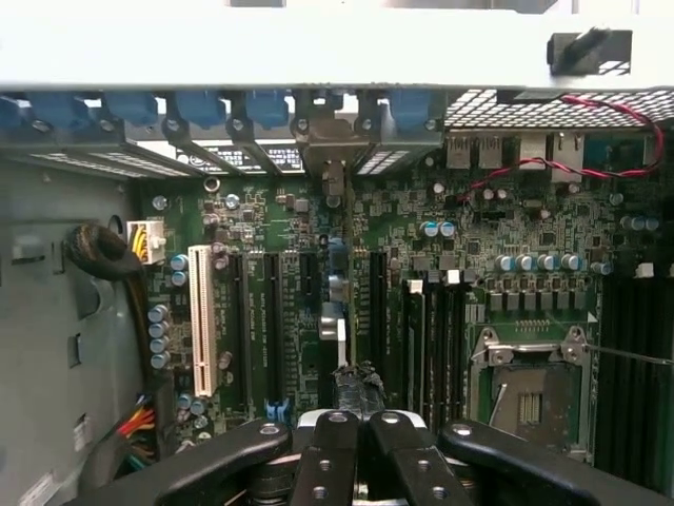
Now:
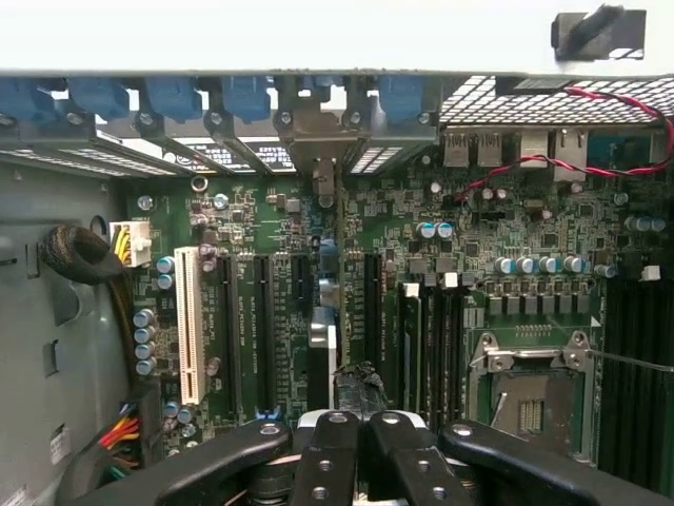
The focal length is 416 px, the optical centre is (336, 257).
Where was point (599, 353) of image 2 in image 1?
[596, 348]
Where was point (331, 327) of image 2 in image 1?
[340, 321]
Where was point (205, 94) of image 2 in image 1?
[228, 102]
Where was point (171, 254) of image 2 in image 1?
[184, 252]
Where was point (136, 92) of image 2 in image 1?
[163, 100]
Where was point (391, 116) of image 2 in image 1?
[400, 123]
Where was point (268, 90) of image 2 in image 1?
[285, 98]
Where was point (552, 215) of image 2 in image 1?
[550, 215]
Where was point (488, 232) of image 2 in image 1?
[488, 231]
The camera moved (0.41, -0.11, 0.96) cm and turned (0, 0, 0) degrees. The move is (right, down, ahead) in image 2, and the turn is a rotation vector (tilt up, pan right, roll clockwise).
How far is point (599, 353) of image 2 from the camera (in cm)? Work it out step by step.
In image 1: (596, 348)
Lens distortion: small
Corrected for the turn = (596, 348) rotated by (0, 0, 0) degrees = (596, 348)
Parallax in y = 348 - 353 = -5 px, too small to triangulate
Estimated depth ~ 23.9 cm
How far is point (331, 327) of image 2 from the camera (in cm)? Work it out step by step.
In image 1: (340, 321)
Lens distortion: small
Corrected for the turn = (340, 321) rotated by (0, 0, 0) degrees = (340, 321)
Parallax in x = 340 - 331 = 9 px, too small to triangulate
Estimated depth ~ 17.2 cm
